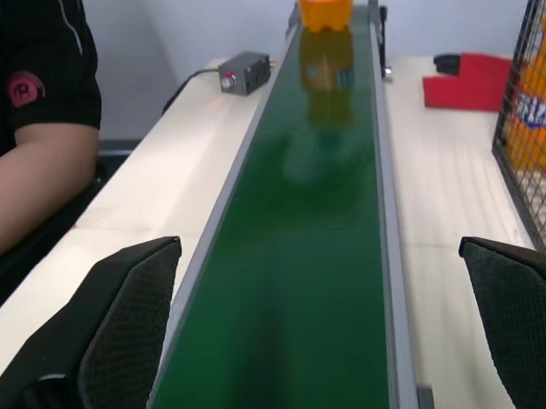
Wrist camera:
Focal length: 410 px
### Which sits further from the lens, the conveyor at x=304, y=275 or point x=525, y=222?
(a) point x=525, y=222 (b) the conveyor at x=304, y=275
a

### What's the range from the camera to point x=524, y=315?
(a) 13 cm (b) 4 cm (c) 8 cm
c

### Measure point x=139, y=251 to the conveyor at x=304, y=275, straight line.
(a) 6 cm (b) 10 cm
b

### Depth of point x=441, y=116 from the viewer?
(a) 43 cm (b) 81 cm (c) 151 cm (d) 23 cm
a

### Distance of point x=234, y=265 relative to point x=53, y=87?
(a) 41 cm (b) 73 cm (c) 23 cm (d) 13 cm
a

### Which is the more distant of point x=53, y=87 and point x=139, y=251?
(a) point x=53, y=87 (b) point x=139, y=251
a

### Estimate the distance from the camera to point x=234, y=265.
(a) 27 cm (b) 19 cm
b

### I'd like to know the distance between point x=441, y=116 and point x=524, y=315.
(a) 40 cm (b) 132 cm (c) 72 cm
a

